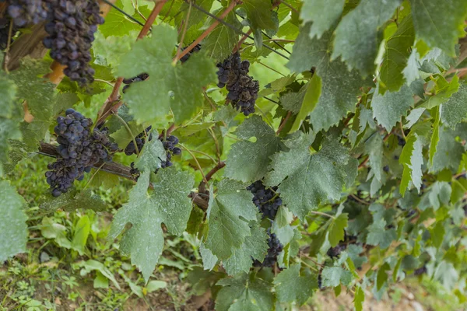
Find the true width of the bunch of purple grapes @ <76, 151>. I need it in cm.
~8.5 cm
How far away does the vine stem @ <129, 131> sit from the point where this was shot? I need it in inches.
~40.5 in
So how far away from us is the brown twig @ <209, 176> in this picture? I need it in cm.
~124.9 cm
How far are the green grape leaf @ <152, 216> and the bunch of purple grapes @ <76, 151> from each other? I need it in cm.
~15.0 cm
